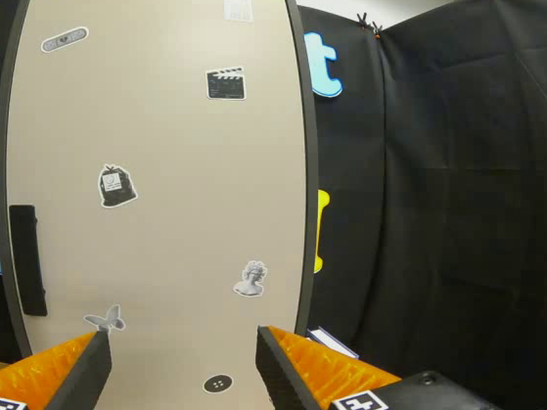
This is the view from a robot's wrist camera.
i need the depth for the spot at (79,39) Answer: Roughly 27.1 cm from the viewpoint.
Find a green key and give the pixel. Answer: I can't tell, because I don't see any green key.
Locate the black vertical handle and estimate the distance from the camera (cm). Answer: (28,259), 26.3 cm
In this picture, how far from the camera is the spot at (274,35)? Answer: About 35.7 cm from the camera.
